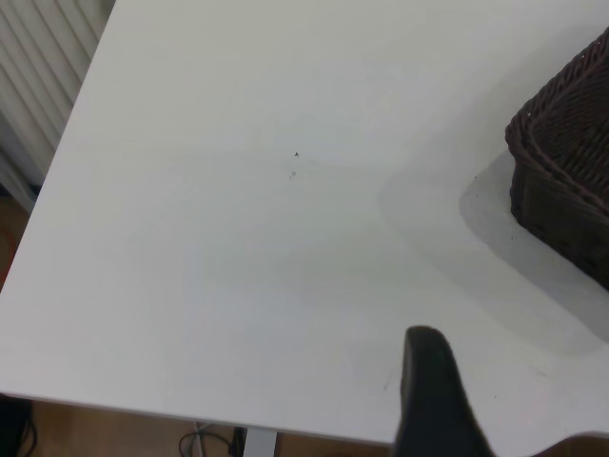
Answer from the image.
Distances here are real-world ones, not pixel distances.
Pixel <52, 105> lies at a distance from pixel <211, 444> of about 73.1 centimeters.
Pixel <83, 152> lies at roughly 53.2 centimeters from the camera.
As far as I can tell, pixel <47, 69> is 73.3 centimeters from the camera.
